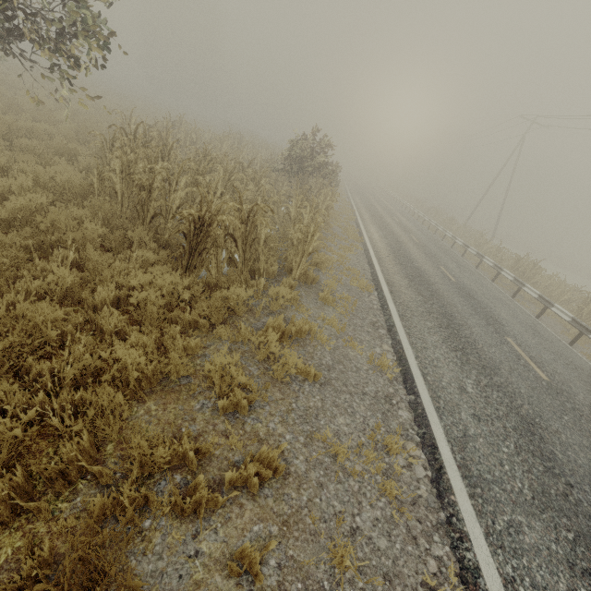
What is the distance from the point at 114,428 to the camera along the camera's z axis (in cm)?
290

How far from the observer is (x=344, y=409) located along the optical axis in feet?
13.8

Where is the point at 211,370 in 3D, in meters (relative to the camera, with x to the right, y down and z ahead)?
(-1.07, 0.95, 3.73)

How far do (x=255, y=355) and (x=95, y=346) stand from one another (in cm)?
211

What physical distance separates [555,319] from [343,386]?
14.7 m

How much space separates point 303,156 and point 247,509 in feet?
49.7

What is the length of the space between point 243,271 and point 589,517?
642cm

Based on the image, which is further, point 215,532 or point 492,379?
point 492,379

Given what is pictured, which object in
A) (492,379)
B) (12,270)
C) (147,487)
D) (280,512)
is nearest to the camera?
(147,487)

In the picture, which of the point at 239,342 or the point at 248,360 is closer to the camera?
the point at 248,360

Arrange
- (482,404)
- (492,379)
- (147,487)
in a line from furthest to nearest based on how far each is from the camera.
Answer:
(492,379) → (482,404) → (147,487)

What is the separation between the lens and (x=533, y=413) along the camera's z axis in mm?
5398

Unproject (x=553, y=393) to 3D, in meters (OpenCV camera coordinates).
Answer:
(5.54, 2.11, 6.35)

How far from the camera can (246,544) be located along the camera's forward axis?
2.30m

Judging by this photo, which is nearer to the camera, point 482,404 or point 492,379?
point 482,404

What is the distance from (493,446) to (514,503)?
0.84 m

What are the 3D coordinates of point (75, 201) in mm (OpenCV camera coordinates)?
(-4821, -2052, 6469)

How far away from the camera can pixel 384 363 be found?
5328mm

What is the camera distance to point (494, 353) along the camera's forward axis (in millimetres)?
7148

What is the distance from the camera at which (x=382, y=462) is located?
3.67 m
